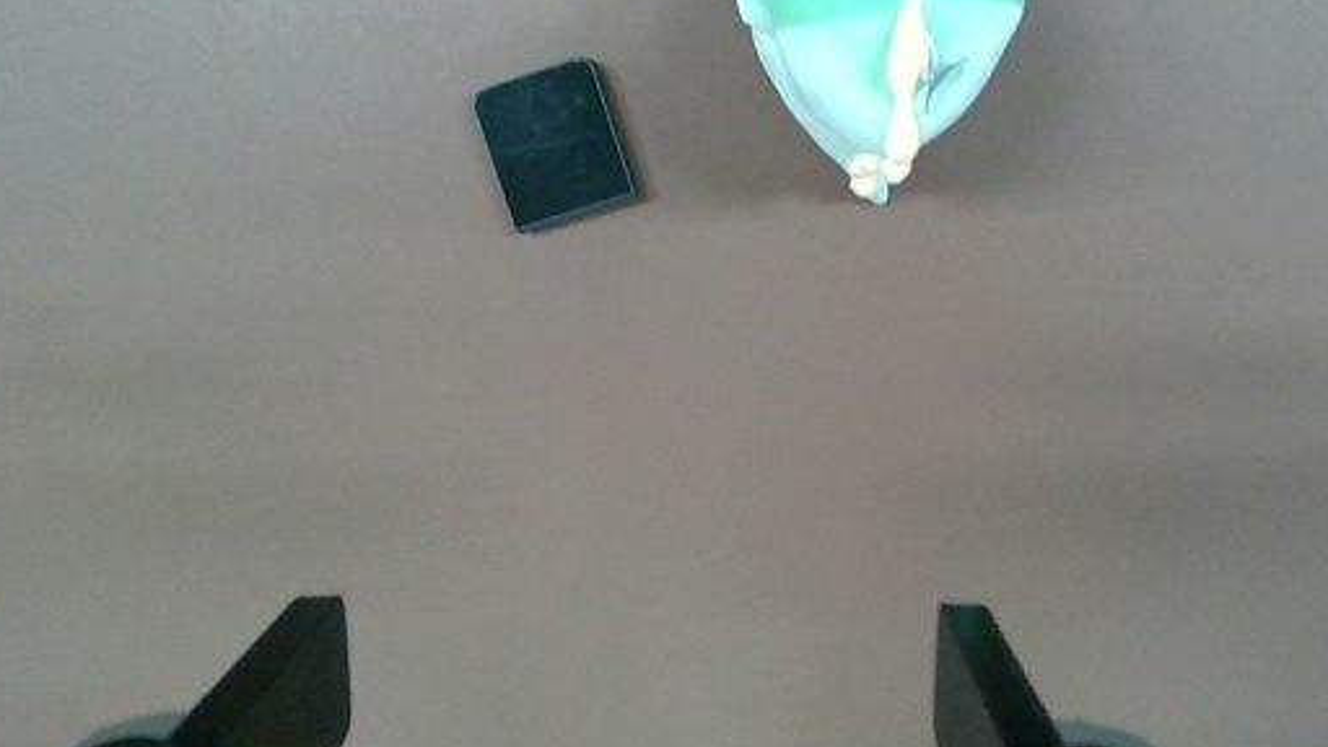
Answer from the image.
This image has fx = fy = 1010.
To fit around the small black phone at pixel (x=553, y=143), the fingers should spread 8 centimetres.
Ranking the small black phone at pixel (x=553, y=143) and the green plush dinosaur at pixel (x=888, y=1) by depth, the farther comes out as the small black phone.
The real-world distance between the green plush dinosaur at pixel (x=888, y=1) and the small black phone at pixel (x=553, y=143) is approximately 25 centimetres.
